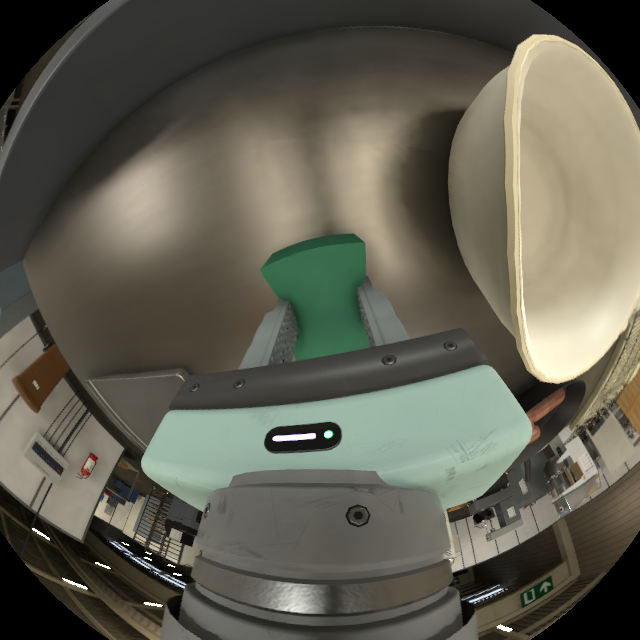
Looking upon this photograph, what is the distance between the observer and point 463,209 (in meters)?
0.095

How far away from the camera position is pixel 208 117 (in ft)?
0.380

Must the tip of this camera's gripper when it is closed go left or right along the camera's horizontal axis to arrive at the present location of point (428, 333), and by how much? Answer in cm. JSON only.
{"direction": "right", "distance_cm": 9.8}

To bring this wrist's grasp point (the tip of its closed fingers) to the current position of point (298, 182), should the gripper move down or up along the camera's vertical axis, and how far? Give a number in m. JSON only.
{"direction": "up", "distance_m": 0.080}

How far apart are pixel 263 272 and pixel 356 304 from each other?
66 mm

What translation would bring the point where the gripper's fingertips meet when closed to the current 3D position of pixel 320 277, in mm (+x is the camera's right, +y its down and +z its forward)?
(-5, -7, -41)

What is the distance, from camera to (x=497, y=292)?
90 millimetres

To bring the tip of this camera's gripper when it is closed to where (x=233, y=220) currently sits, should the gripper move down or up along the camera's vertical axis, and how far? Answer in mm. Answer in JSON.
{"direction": "up", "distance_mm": 58}

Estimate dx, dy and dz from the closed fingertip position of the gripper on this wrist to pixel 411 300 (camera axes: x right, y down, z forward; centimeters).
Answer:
(7.4, 0.3, 0.3)

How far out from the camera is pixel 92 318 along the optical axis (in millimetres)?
211

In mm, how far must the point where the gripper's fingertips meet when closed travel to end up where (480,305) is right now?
150

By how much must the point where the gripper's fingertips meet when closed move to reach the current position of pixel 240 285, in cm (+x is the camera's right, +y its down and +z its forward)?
(-7.3, -1.0, 0.2)

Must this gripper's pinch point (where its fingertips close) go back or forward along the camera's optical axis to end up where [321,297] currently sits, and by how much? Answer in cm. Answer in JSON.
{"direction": "back", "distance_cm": 3.4}

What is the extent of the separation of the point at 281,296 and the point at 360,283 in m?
0.054

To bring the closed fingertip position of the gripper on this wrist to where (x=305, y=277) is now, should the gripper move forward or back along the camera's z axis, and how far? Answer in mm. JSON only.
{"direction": "back", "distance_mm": 40}

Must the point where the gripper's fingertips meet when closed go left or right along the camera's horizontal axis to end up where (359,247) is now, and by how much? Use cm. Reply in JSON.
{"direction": "right", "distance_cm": 1.9}

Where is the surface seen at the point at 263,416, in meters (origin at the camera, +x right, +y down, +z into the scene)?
(-0.015, 0.026, 0.058)

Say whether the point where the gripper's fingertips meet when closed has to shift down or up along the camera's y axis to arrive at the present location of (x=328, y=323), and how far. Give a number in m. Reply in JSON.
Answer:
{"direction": "down", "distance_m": 0.022}

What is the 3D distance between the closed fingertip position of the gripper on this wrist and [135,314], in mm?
217

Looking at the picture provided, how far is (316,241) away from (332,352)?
82mm
